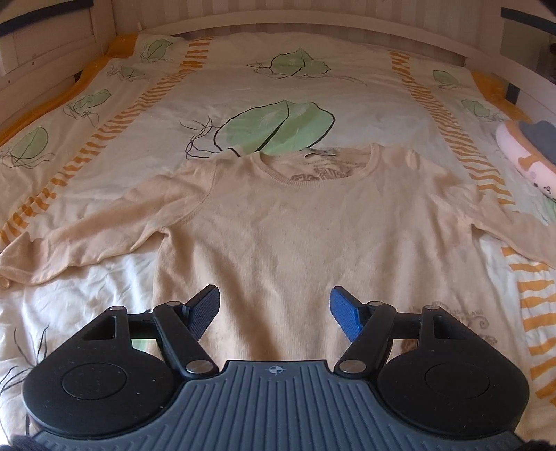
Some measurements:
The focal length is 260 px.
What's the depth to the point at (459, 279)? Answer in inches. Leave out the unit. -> 8.9
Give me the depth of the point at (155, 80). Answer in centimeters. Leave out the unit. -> 73.2
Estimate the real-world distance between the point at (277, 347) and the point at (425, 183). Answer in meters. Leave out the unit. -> 0.296
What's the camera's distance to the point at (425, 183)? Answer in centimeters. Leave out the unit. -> 31.9
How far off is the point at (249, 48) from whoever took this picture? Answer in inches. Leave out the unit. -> 32.4
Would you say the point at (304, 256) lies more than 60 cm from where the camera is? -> No.
